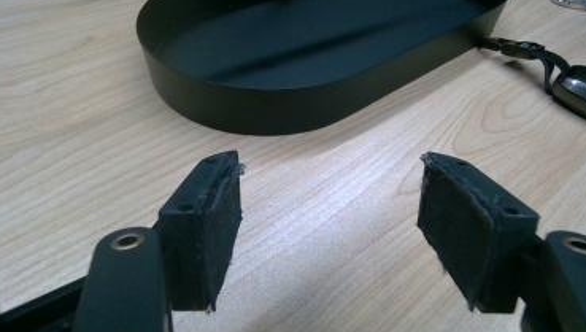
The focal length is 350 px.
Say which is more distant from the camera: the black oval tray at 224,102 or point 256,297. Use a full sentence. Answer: Of the pair the black oval tray at 224,102 and point 256,297, the one farther out is the black oval tray at 224,102.
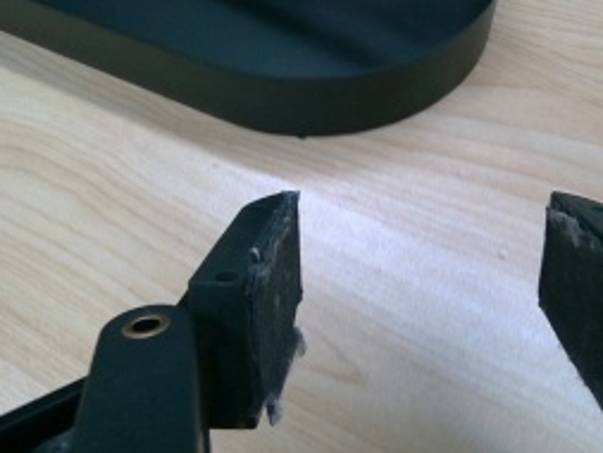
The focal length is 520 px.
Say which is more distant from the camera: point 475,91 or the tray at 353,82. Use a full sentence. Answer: Of the pair point 475,91 and the tray at 353,82, the one farther out is point 475,91.
